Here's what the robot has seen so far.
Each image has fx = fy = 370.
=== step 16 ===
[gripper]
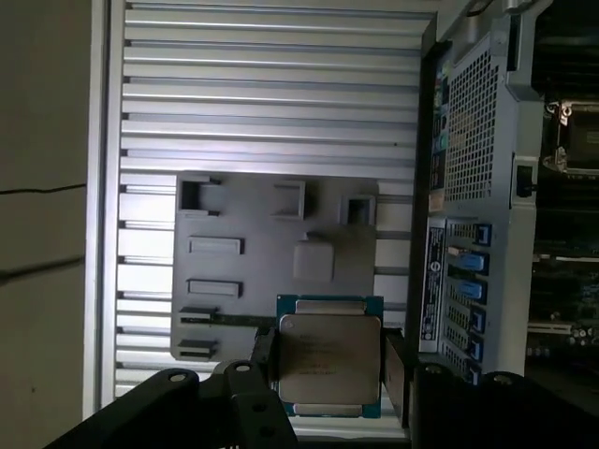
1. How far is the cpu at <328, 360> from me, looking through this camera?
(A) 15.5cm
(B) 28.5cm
A
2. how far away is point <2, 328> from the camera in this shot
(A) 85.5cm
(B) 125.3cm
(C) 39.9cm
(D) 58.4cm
B
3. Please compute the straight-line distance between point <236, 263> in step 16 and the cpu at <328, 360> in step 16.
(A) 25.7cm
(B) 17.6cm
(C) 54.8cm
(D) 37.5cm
A
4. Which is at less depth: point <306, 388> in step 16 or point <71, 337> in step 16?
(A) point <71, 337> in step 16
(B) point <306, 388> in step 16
B
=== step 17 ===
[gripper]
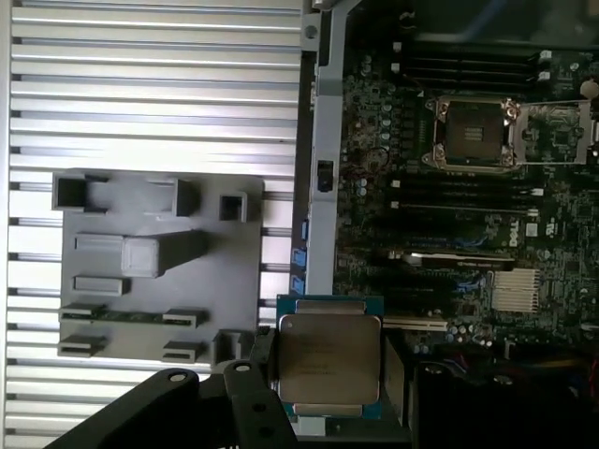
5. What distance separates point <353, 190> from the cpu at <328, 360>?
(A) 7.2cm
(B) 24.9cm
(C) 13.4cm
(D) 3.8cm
B
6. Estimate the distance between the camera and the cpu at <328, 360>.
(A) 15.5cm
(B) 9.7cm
A
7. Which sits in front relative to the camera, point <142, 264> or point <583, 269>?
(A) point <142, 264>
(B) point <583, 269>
A
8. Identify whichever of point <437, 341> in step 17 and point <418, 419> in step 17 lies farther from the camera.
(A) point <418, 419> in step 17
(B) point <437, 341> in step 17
B
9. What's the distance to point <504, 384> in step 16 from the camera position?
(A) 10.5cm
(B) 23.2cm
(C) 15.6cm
A
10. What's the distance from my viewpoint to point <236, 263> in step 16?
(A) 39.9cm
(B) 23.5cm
A
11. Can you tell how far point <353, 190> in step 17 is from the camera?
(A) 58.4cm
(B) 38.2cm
B
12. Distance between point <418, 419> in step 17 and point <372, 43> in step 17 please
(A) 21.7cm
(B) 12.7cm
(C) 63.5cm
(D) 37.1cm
D
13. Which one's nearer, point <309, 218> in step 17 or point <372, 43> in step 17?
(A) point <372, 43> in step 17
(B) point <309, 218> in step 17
B
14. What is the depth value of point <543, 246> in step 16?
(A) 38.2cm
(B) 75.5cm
A
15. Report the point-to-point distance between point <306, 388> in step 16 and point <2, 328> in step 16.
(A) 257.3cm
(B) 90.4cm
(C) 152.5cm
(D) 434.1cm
C
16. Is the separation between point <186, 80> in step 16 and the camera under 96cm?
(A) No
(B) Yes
B
